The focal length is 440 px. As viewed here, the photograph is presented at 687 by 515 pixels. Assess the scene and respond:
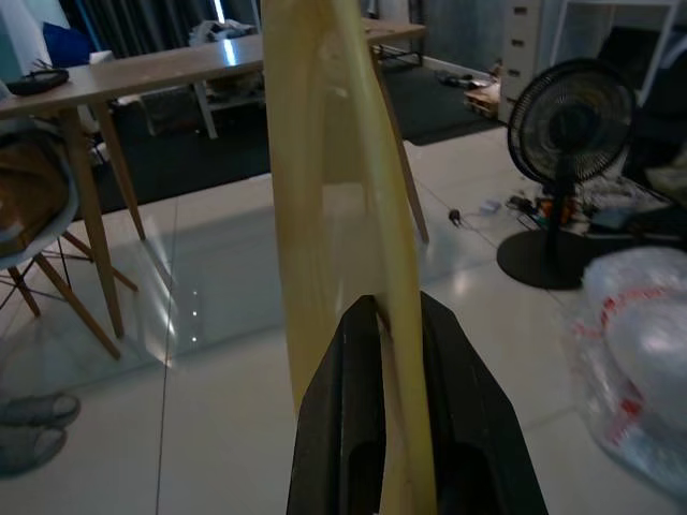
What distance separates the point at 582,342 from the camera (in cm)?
94.8

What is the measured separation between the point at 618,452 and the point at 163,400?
95.5 cm

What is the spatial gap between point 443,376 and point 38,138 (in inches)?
50.68

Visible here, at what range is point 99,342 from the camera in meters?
1.236

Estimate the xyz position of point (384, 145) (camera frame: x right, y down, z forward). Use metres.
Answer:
(0.007, -0.017, 0.069)

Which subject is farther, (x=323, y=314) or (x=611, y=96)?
(x=611, y=96)

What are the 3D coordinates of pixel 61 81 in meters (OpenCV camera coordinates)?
(-0.711, -0.434, 1.100)

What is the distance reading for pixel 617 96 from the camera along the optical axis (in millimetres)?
971

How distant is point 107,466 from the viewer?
0.916m

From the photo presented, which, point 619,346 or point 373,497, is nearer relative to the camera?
point 373,497

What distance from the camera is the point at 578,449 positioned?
2.705ft

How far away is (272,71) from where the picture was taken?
0.541 ft

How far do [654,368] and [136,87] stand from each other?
1146 mm

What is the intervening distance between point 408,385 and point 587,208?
160.7 centimetres

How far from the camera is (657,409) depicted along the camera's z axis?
28.20 inches

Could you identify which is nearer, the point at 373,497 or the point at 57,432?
the point at 373,497

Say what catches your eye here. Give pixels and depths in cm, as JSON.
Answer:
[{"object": "chair", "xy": [71, 202], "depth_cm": 113.2}]

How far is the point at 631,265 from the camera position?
89.8cm
